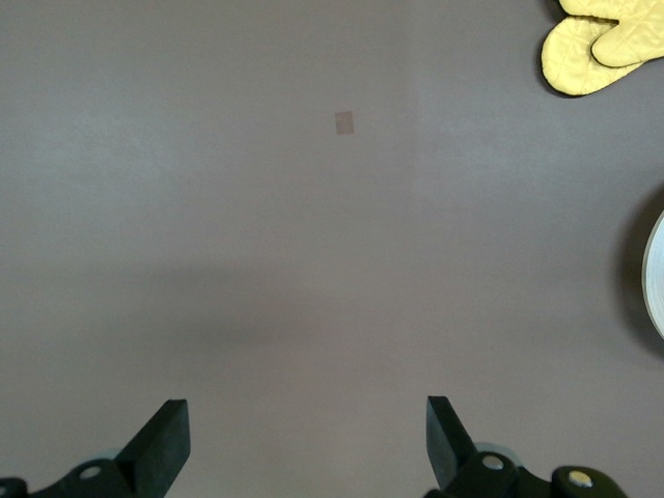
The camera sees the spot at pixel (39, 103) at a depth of 56.1 centimeters.
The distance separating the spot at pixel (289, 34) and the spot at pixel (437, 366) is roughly 50.8 centimeters.
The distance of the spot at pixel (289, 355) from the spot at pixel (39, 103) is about 50.5 centimeters.
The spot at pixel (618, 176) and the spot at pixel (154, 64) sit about 65.3 centimeters from each other.
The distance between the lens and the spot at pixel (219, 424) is 61.8 centimeters.
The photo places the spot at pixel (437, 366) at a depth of 58.9 centimeters.
